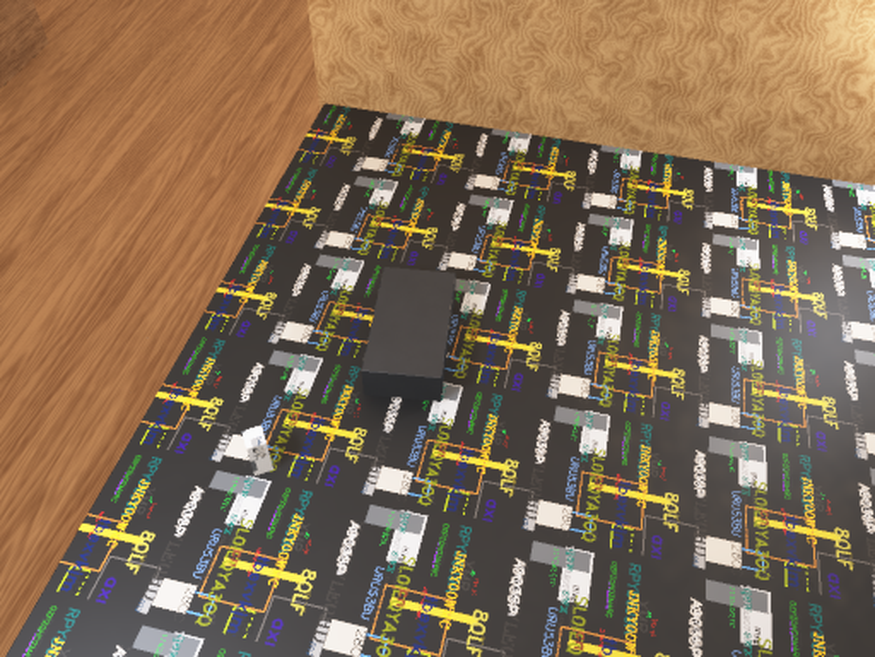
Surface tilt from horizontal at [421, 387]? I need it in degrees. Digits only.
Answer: 90
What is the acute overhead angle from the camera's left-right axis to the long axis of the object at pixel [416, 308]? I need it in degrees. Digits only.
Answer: 84
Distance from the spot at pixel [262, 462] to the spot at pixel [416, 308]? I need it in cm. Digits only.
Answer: 30
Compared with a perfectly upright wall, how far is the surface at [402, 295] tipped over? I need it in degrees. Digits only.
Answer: 90
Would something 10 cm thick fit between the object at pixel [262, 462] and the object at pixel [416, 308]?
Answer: Yes.
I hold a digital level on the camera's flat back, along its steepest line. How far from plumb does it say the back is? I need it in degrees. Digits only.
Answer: 49
